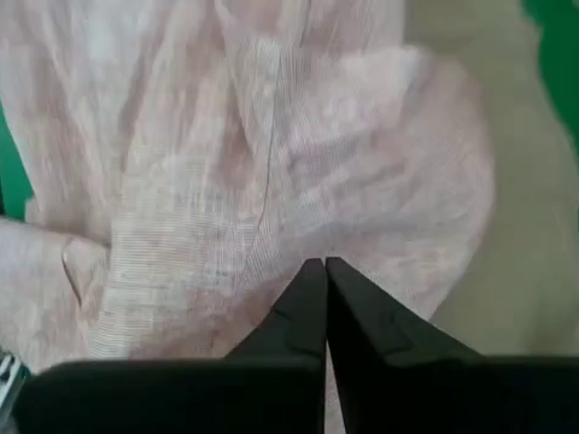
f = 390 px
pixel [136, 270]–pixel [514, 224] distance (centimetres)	21.5
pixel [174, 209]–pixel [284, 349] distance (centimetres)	9.2
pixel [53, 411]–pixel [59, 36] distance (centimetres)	33.9
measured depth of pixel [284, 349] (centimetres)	6.1
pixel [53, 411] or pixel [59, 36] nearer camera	pixel [53, 411]
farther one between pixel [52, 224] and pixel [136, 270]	pixel [52, 224]
